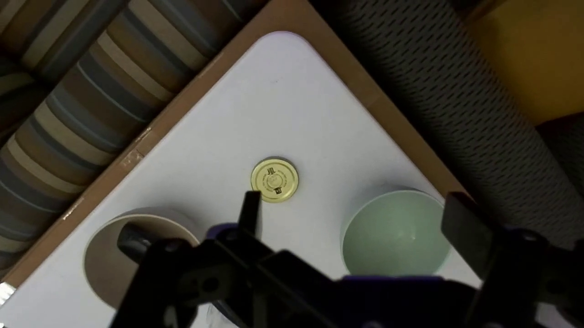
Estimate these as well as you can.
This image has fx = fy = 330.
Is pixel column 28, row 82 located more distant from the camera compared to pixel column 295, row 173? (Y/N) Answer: Y
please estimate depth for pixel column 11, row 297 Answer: 50.3 centimetres
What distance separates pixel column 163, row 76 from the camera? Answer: 47.7 centimetres
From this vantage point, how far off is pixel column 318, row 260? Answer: 51.3 centimetres
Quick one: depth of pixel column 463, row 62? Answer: 49.5 centimetres
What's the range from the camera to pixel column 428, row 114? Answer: 53.3 centimetres
